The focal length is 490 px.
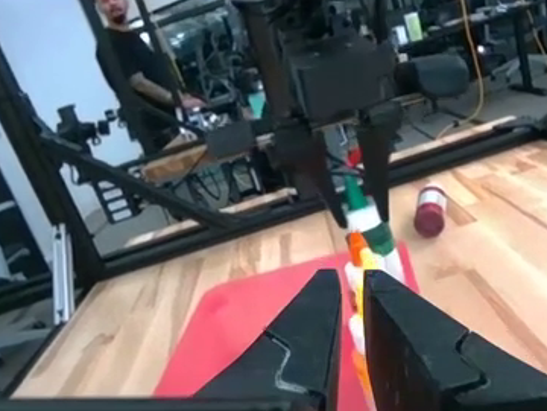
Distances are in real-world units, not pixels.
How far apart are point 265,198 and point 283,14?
537 millimetres

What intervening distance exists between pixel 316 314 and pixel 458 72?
29.0cm

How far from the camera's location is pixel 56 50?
354.4 centimetres

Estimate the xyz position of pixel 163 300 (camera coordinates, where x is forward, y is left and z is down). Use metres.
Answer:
(0.646, 0.140, 0.122)

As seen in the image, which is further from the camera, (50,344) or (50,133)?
(50,133)

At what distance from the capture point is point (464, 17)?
13.928 feet

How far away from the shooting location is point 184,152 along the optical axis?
185.3 centimetres

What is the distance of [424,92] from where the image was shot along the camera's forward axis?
328mm

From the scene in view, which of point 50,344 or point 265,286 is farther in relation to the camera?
point 50,344

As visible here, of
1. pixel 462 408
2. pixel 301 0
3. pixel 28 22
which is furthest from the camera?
pixel 28 22

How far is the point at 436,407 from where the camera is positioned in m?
0.064

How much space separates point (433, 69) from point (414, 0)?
4569 millimetres

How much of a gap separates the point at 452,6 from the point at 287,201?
14.313 feet

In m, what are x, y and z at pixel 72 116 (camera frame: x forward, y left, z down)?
(1.976, 0.774, -0.344)

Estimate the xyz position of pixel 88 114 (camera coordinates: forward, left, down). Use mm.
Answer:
(2122, 764, -376)

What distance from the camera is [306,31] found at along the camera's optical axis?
1.041 feet

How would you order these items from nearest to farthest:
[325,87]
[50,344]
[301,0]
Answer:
[325,87]
[301,0]
[50,344]

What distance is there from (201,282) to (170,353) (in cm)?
15.7

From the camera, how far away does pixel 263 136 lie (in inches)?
13.78

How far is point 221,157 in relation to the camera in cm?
34.8

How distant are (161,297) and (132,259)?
0.559ft

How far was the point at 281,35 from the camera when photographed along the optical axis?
0.325 metres
